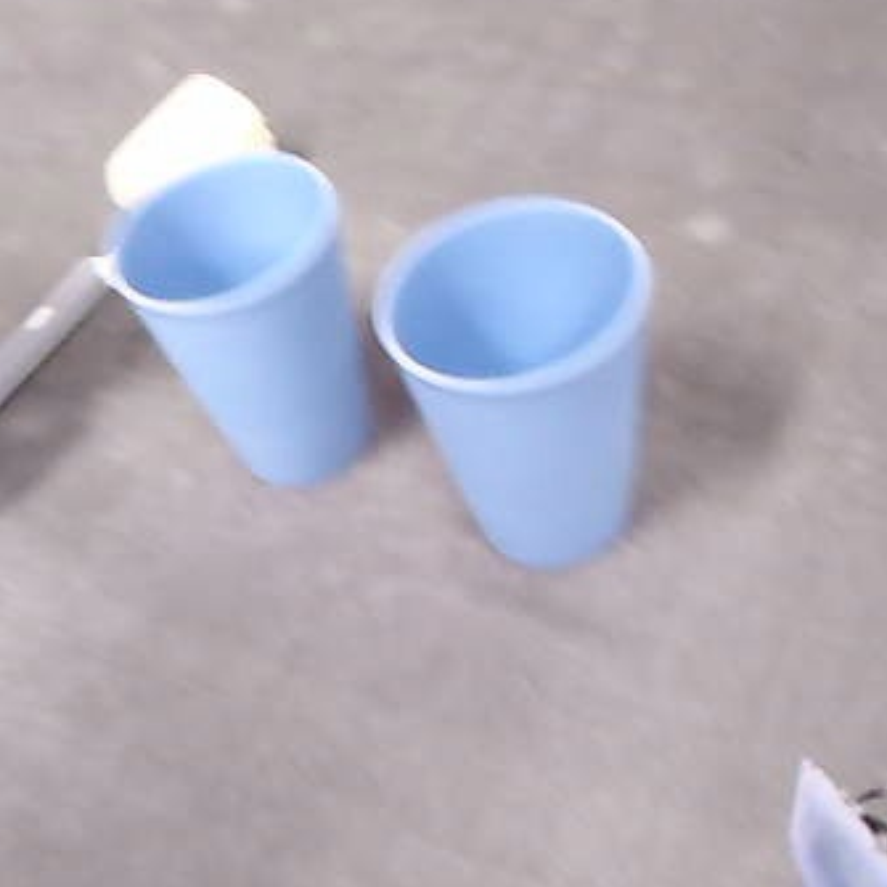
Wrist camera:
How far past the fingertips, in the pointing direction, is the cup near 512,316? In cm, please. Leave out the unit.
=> 30.1
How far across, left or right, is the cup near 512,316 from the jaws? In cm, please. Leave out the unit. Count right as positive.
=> +4.0
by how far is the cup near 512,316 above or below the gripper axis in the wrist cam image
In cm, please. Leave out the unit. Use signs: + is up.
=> +1.2
